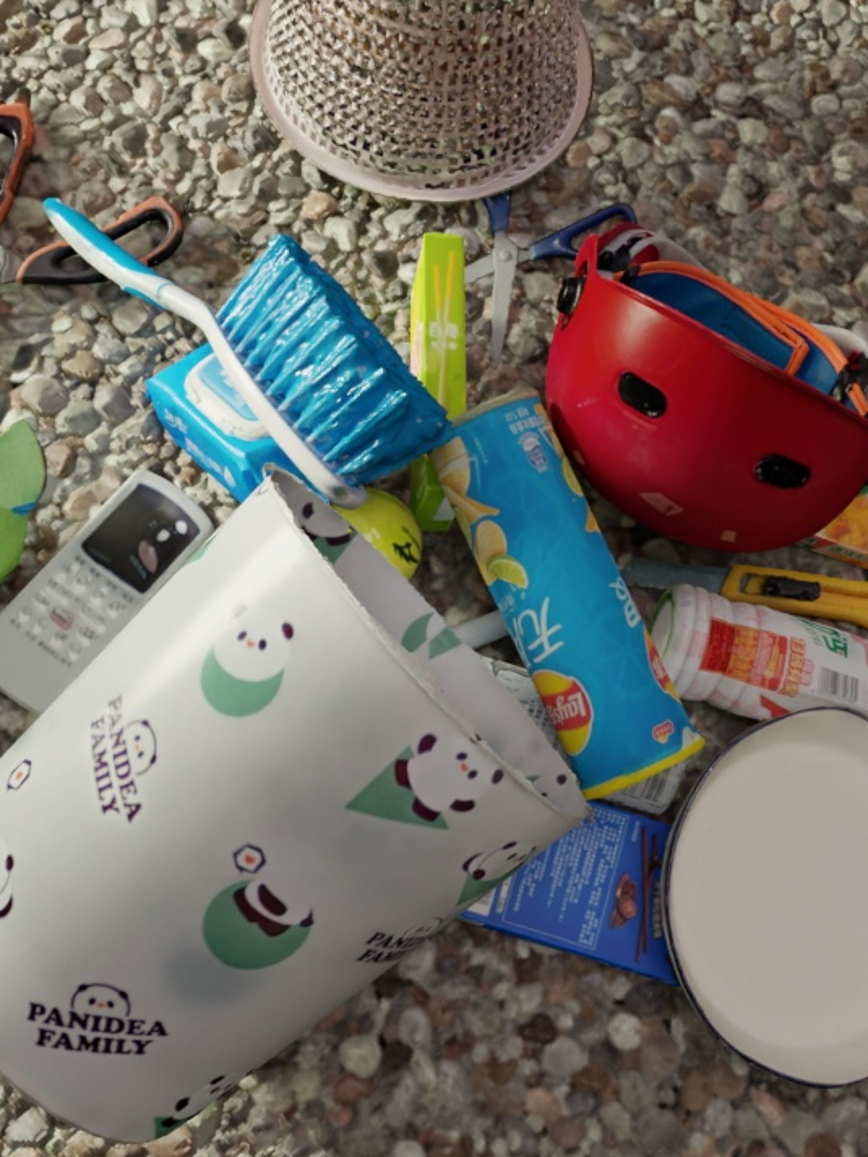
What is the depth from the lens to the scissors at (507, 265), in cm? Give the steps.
Opposite edges: (411, 365), (632, 210)
Actual size parallel to the image plane ~ 17.4 cm
Size in the image = sqrt((632 - 411)**2 + (365 - 210)**2) = 270 px
Focal length ~ 1490 px
Distance from the camera = focal length * actual size / size in the image = 1490 * 17.4 / 270 = 96.0 cm
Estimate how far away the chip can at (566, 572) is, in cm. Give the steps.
Opposite edges: (473, 408), (647, 777)
Actual size parallel to the image plane ~ 21.6 cm
Size in the image = sqrt((647 - 473)**2 + (777 - 408)**2) = 408 px
Distance from the camera = focal length * actual size / size in the image = 1490 * 21.6 / 408 = 78.9 cm
